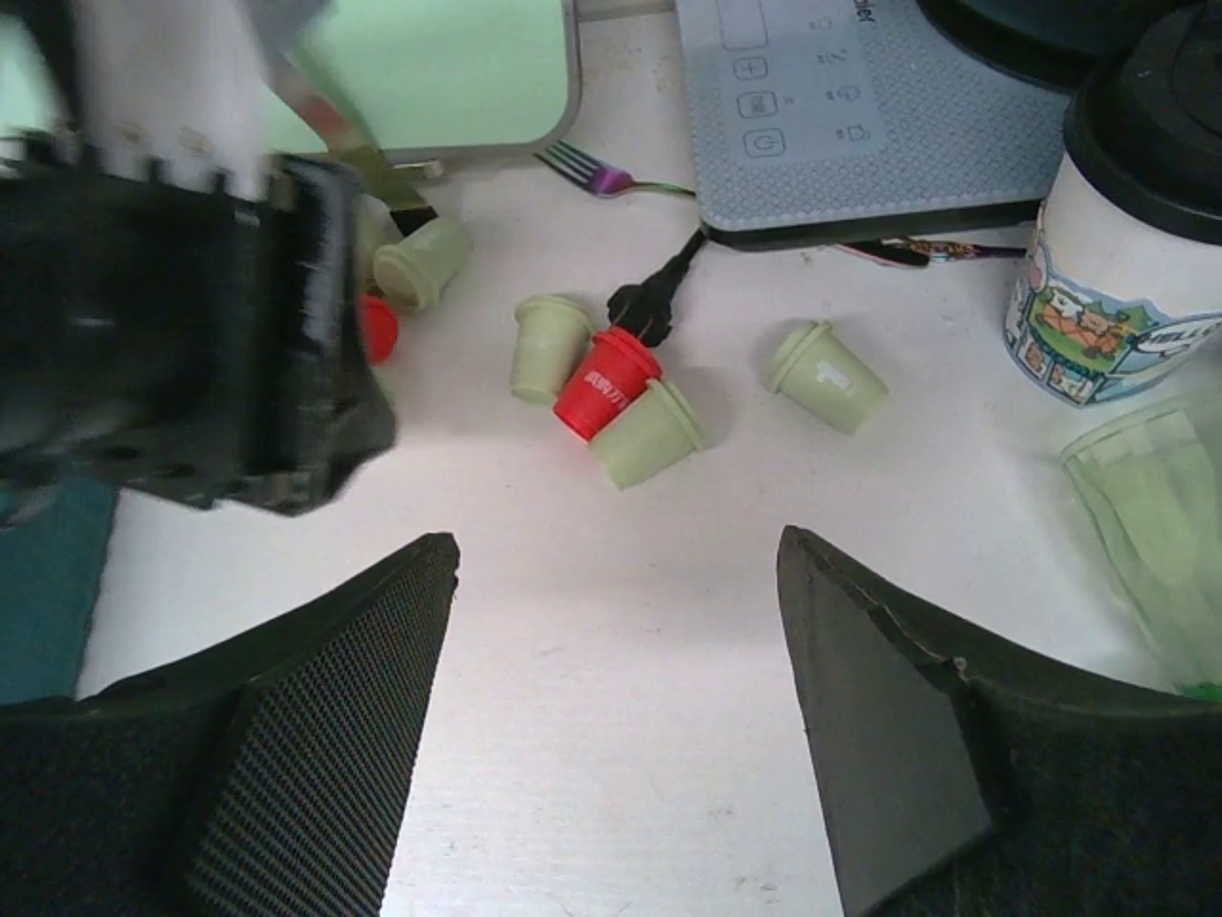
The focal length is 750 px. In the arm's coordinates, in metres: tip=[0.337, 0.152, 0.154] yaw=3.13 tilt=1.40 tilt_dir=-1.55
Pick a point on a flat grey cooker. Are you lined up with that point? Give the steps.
Flat grey cooker: at (860, 96)
Spot straight below the gripper: (664, 708)
Error right in the picture ≈ 0.100 m
Error up in the picture ≈ 0.247 m
Picture right, in the arm's axes = (cos(yaw), sin(yaw)) = (cos(3.13), sin(3.13)) = (-1.000, 0.012)
Picture up, in the arm's axes = (-sin(yaw), cos(yaw)) = (-0.012, -1.000)
Move = error right × picture right + error up × picture up = 0.100 × (-1.000, 0.012) + 0.247 × (-0.012, -1.000) = (-0.103, -0.246) m
New position = tip + move = (0.337, 0.152) + (-0.103, -0.246) = (0.234, -0.094) m
Length of the move = √((-0.103)² + (-0.246)²) = 0.267 m
Lined up (within 0.02 m)? 0.267 ≥ 0.02, so no
